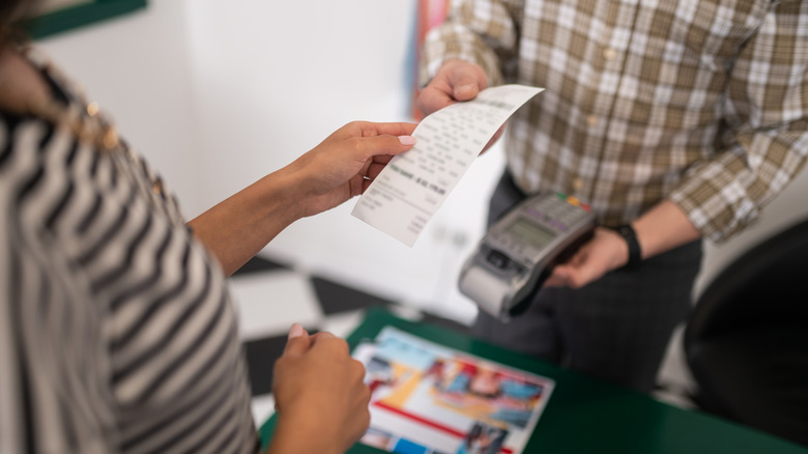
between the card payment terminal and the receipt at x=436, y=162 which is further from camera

The card payment terminal

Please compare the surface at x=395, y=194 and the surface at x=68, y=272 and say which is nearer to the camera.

The surface at x=68, y=272

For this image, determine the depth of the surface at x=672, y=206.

Approx. 103.4 centimetres

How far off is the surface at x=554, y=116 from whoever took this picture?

Approx. 109.6 centimetres

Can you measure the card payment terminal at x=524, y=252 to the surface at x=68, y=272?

Approx. 54.4 centimetres

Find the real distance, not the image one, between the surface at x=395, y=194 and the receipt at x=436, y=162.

Approx. 5.0 centimetres

